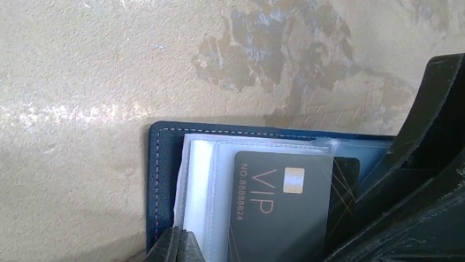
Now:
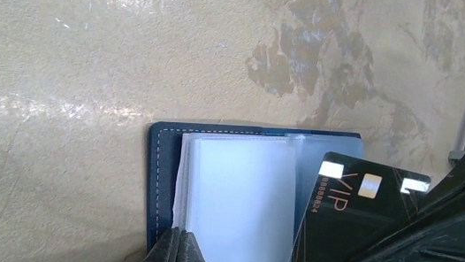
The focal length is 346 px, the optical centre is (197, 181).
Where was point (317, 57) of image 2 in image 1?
[281, 41]
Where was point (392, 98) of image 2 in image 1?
[380, 71]
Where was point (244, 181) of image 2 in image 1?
[203, 191]
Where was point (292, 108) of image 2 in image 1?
[256, 102]
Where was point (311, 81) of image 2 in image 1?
[276, 69]
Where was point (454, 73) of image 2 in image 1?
[454, 31]
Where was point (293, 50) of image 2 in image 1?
[250, 38]
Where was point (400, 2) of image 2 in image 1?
out of view
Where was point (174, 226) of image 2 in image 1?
moved
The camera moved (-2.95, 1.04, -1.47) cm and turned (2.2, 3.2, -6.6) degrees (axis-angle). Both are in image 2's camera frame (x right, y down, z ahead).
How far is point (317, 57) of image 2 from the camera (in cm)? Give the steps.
Match in image 1: (281, 41)
Lens distortion: small
Without the rotation = (281, 41) rotated by (-2.2, -3.2, 6.6) degrees = (274, 67)
Parallax in x = 274 - 317 = -43 px
Pixels from centre = 274 - 197 = 77 px
Depth = (focal length * move right - pixels from centre * move ahead) / parallax = (346 * (-2.95) - 77 * (-1.47)) / (-43) = (-1020.7 - (-113.19)) / (-43) = -907.51 / (-43) = 21.1 cm
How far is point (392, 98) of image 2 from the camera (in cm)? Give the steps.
Match in image 1: (380, 71)
Lens distortion: small
Without the rotation = (380, 71) rotated by (-2.2, -3.2, 6.6) degrees = (364, 108)
Parallax in x = 364 - 392 = -28 px
Pixels from centre = 364 - 197 = 167 px
Depth = (focal length * move right - pixels from centre * move ahead) / parallax = (346 * (-2.95) - 167 * (-1.47)) / (-28) = (-1020.7 - (-245.49)) / (-28) = -775.21 / (-28) = 27.7 cm
